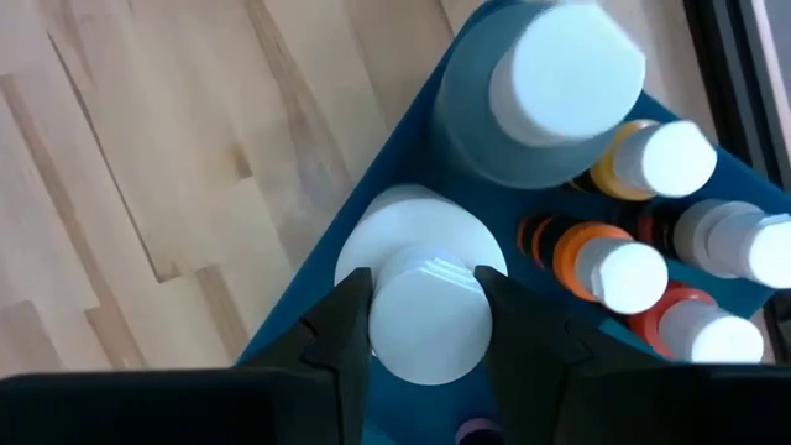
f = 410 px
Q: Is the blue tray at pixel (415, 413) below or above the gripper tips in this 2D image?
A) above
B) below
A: B
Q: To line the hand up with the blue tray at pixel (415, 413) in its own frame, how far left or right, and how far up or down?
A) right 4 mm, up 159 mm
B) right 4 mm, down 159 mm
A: B
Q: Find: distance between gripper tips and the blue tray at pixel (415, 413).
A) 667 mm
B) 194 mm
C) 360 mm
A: B
